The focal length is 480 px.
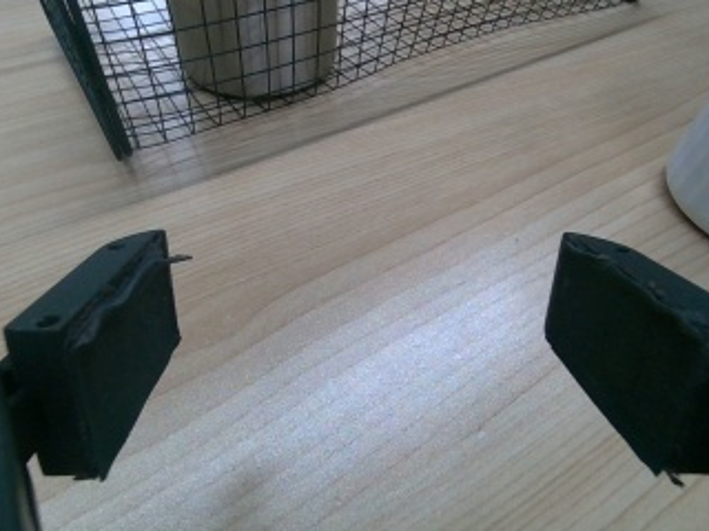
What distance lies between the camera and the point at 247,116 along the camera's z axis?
24.2 centimetres

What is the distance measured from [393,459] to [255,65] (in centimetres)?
18.8

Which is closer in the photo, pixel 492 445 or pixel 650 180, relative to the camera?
pixel 492 445

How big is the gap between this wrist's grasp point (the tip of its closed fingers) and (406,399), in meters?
0.073

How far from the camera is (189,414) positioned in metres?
0.151

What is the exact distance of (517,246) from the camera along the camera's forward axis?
203mm

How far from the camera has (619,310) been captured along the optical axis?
0.264 feet

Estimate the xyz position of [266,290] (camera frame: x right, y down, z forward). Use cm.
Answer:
(-3.3, 1.0, 18.1)

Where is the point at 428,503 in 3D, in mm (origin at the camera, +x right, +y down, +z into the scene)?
(22, 70, 141)

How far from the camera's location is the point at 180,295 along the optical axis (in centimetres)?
17.7

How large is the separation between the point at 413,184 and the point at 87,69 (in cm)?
14.0

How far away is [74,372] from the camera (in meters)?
0.067

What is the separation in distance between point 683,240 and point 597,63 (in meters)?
0.140

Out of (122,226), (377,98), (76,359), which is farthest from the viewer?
(377,98)

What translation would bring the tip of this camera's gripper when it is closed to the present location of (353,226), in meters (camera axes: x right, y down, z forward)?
(0.000, -0.012, 0.095)

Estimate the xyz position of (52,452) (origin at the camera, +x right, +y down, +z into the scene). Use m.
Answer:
(-0.046, 0.029, 0.071)

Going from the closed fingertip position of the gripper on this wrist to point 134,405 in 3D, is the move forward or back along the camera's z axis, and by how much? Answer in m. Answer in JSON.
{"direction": "back", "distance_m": 0.023}

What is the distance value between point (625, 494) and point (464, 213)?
0.117 m

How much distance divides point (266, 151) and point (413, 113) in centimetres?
8.0

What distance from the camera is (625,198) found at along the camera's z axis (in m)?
0.225

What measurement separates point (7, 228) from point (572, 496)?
0.228 m

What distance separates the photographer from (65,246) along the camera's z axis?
18.6 cm

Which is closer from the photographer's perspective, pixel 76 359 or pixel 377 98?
pixel 76 359

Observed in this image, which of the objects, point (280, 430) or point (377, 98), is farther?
point (377, 98)

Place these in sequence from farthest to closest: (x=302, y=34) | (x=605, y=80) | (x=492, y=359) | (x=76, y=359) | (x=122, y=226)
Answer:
1. (x=605, y=80)
2. (x=302, y=34)
3. (x=122, y=226)
4. (x=492, y=359)
5. (x=76, y=359)

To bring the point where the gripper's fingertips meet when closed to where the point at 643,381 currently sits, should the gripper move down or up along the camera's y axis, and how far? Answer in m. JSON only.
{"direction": "down", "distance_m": 0.023}

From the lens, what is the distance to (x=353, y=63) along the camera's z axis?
0.911 feet
